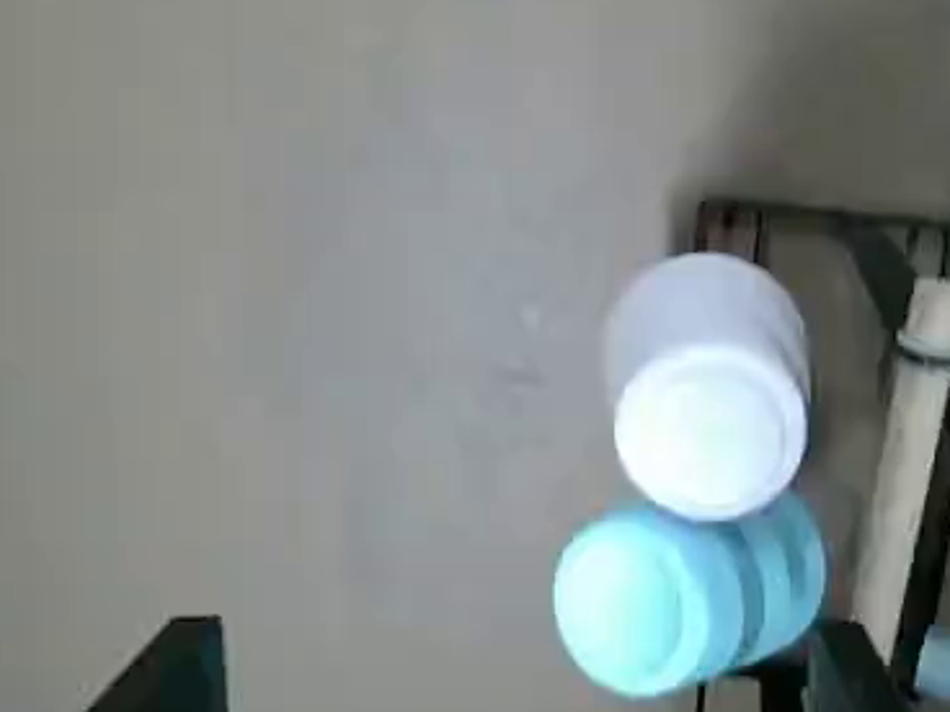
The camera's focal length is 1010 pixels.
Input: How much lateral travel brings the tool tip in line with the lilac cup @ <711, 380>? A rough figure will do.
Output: 4 cm right
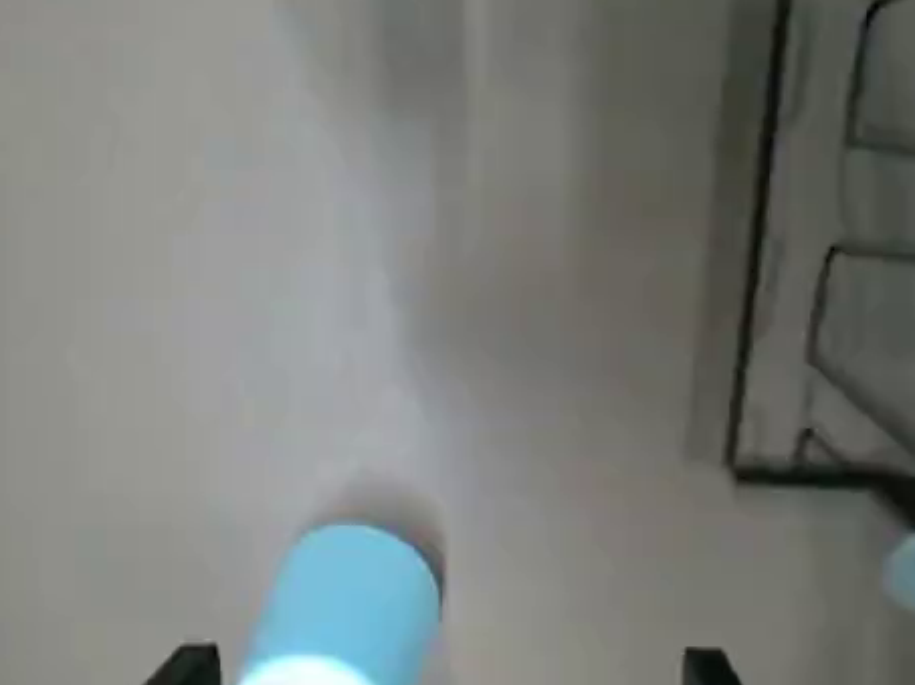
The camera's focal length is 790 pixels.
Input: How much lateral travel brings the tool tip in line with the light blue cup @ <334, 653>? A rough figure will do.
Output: 5 cm left
